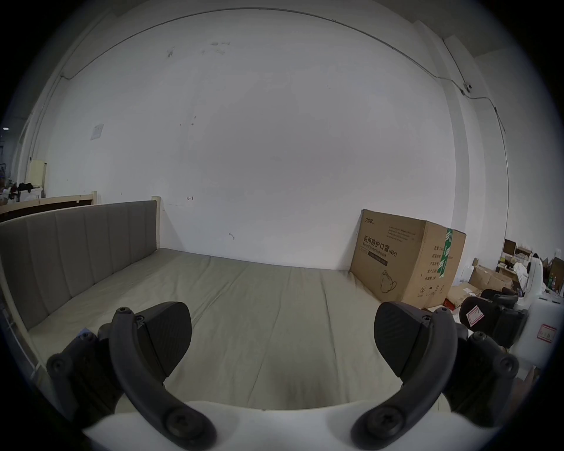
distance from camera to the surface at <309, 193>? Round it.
1.12 m.
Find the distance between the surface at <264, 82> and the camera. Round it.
0.95 m.
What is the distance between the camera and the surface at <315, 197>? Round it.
1.13 m.
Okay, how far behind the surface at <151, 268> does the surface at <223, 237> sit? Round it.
0.38 m.
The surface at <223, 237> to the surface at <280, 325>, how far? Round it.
0.75 m.
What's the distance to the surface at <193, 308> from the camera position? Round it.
0.54 m.
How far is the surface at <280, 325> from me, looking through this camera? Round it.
0.55 m.
